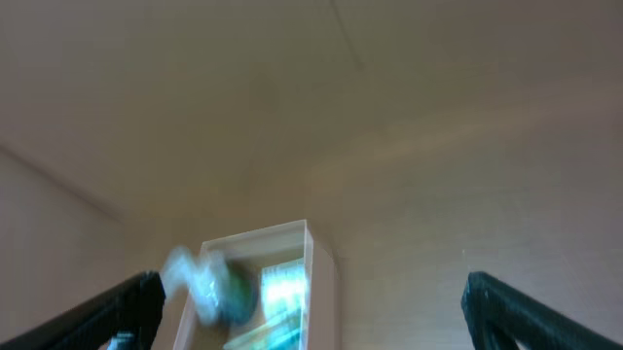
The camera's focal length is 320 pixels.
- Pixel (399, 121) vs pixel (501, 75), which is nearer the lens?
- Pixel (501, 75).
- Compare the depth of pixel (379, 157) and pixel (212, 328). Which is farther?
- Pixel (379, 157).
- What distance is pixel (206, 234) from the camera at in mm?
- About 675 mm.
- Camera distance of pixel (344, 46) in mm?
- About 508 mm.
